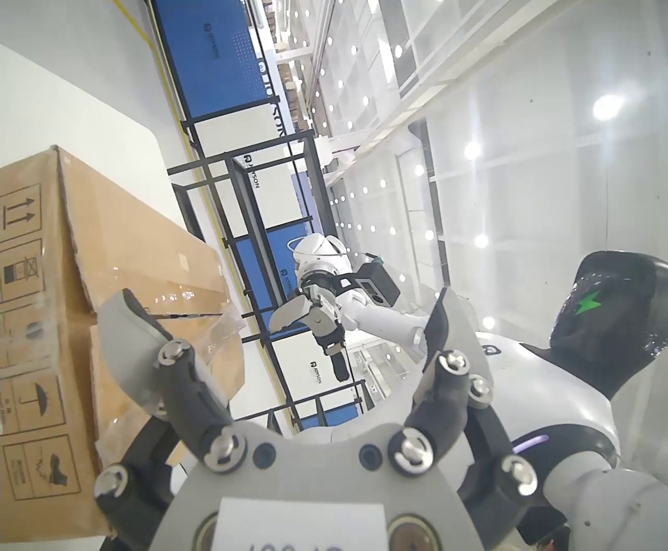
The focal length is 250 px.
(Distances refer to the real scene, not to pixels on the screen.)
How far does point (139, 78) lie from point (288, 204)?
5.850 feet

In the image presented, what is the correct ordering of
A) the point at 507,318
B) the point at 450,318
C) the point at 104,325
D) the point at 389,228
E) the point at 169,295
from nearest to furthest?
1. the point at 104,325
2. the point at 450,318
3. the point at 169,295
4. the point at 507,318
5. the point at 389,228

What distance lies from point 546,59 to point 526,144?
1.11 meters

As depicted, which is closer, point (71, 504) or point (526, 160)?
point (71, 504)

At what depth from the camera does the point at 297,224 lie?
3161 millimetres

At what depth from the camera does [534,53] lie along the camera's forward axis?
3.07m

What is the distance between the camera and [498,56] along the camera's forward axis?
343.9 cm

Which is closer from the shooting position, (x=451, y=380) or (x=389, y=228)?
(x=451, y=380)

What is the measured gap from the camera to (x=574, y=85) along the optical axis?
9.236 ft

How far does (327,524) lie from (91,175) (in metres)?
0.25

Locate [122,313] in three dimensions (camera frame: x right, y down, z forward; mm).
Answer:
(-66, 11, 81)

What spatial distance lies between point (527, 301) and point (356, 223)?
395.1 centimetres

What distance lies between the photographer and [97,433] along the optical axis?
0.13 metres

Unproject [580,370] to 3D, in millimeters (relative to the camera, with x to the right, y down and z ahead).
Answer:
(457, 159, 405)

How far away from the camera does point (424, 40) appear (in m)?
3.70

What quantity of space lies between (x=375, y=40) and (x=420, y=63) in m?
0.88

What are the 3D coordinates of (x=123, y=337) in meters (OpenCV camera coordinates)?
(-0.062, 0.018, 0.077)

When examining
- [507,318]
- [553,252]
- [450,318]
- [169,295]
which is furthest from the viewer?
[507,318]

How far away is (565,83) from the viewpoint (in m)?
2.89

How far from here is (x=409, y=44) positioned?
12.508ft

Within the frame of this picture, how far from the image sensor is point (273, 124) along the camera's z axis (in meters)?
2.85

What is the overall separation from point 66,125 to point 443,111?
5604 millimetres

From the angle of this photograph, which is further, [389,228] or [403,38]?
[389,228]
